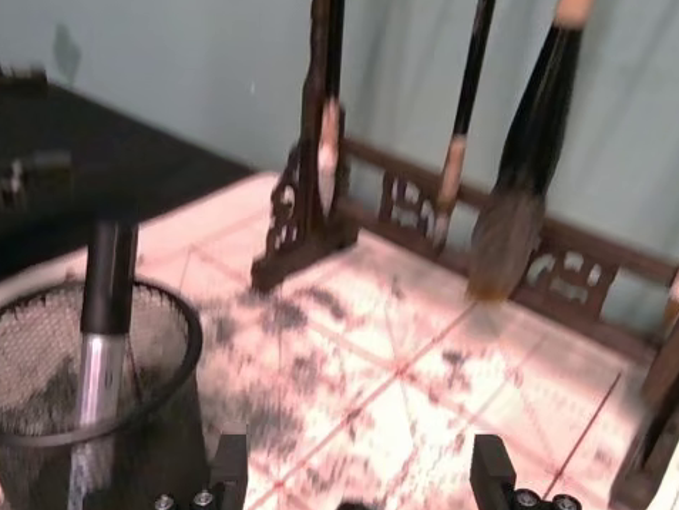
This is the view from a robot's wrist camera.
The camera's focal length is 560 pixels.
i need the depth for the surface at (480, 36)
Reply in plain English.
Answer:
Depth: 0.274 meters.
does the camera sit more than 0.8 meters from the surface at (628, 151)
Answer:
No.
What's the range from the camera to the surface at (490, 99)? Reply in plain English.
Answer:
Its depth is about 0.395 meters.
